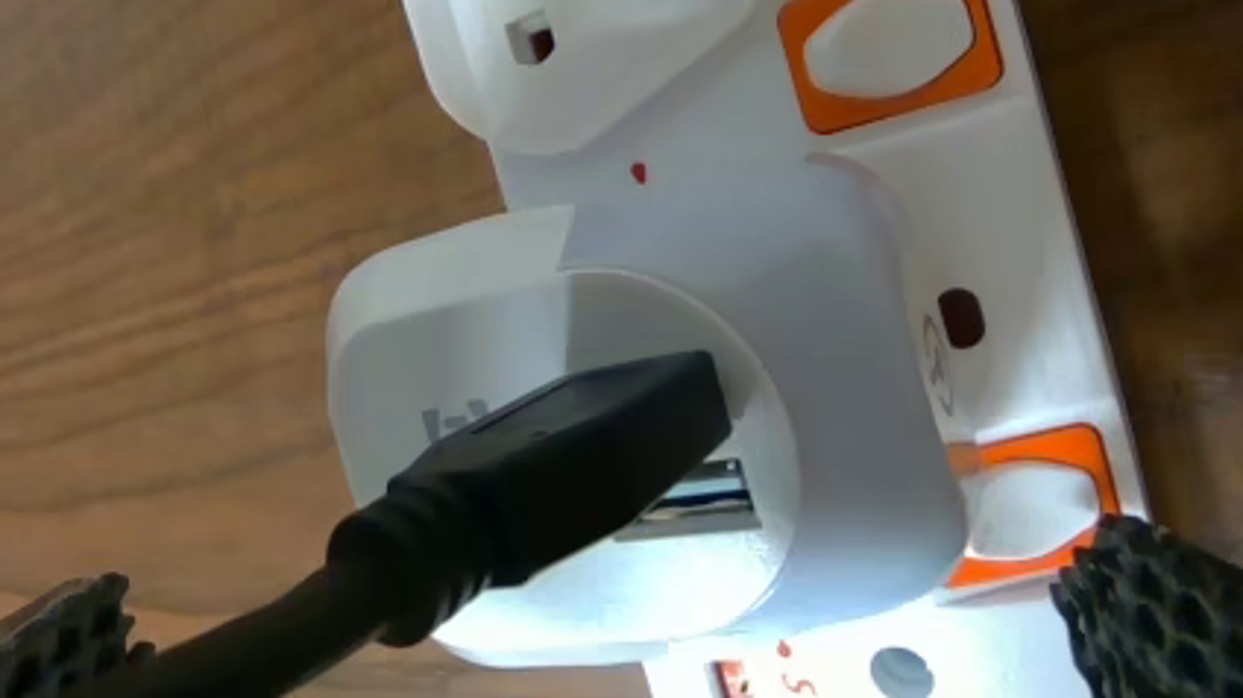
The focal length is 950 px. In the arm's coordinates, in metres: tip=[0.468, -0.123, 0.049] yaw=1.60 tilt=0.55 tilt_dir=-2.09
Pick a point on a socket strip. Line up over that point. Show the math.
Socket strip: at (924, 200)
Spot straight below the gripper: (569, 627)
Error right in the image ≈ 0.027 m
Error up in the image ≈ 0.042 m
Image right, in the arm's axes = (cos(yaw), sin(yaw)) = (cos(1.60), sin(1.60)) = (-0.029, 1.000)
Image up, in the arm's axes = (-sin(yaw), cos(yaw)) = (-1.000, -0.029)
Move = error right · image right + error up · image up = 0.027 · (-0.029, 1.000) + 0.042 · (-1.000, -0.029) = (-0.043, 0.026) m
New position = tip + move = (0.468, -0.123) + (-0.043, 0.026) = (0.425, -0.097) m
Length of the move = √((-0.043)² + 0.026²) = 0.050 m
Lined up before the move (within 0.02 m)? 0.050 ≥ 0.02, so no
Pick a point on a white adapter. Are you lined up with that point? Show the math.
White adapter: at (845, 435)
Spot straight below the gripper: (569, 627)
Error right in the image ≈ 0.026 m
Error up in the image ≈ 0.024 m
Image right, in the arm's axes = (cos(yaw), sin(yaw)) = (cos(1.60), sin(1.60)) = (-0.029, 1.000)
Image up, in the arm's axes = (-sin(yaw), cos(yaw)) = (-1.000, -0.029)
Move = error right · image right + error up · image up = 0.026 · (-0.029, 1.000) + 0.024 · (-1.000, -0.029) = (-0.025, 0.025) m
New position = tip + move = (0.468, -0.123) + (-0.025, 0.025) = (0.443, -0.098) m
Length of the move = √((-0.025)² + 0.025²) = 0.035 m
Lined up (within 0.02 m)? 0.035 ≥ 0.02, so no
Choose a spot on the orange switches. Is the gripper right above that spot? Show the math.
Orange switches: at (898, 39)
Spot straight below the gripper: (569, 627)
Error right in the image ≈ 0.023 m
Error up in the image ≈ 0.060 m
Image right, in the arm's axes = (cos(yaw), sin(yaw)) = (cos(1.60), sin(1.60)) = (-0.029, 1.000)
Image up, in the arm's axes = (-sin(yaw), cos(yaw)) = (-1.000, -0.029)
Move = error right · image right + error up · image up = 0.023 · (-0.029, 1.000) + 0.060 · (-1.000, -0.029) = (-0.061, 0.021) m
New position = tip + move = (0.468, -0.123) + (-0.061, 0.021) = (0.407, -0.102) m
Length of the move = √((-0.061)² + 0.021²) = 0.065 m
Lined up (within 0.02 m)? 0.065 ≥ 0.02, so no
